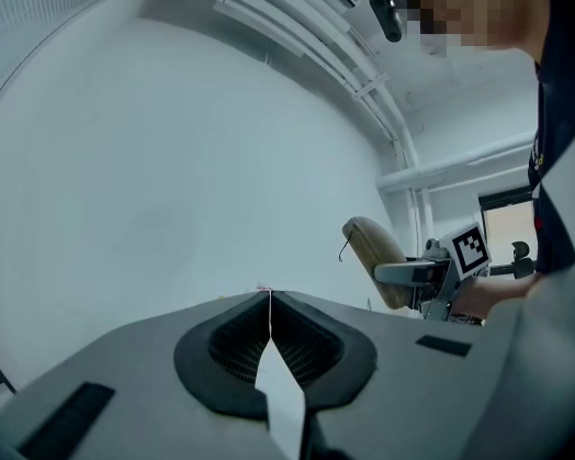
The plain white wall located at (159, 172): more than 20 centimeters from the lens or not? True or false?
True.
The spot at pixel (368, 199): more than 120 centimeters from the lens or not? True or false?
True.
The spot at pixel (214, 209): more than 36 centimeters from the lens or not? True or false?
True.
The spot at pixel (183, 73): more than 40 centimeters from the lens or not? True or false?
True.
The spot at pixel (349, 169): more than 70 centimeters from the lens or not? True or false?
True.
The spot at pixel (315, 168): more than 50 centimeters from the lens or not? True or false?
True.
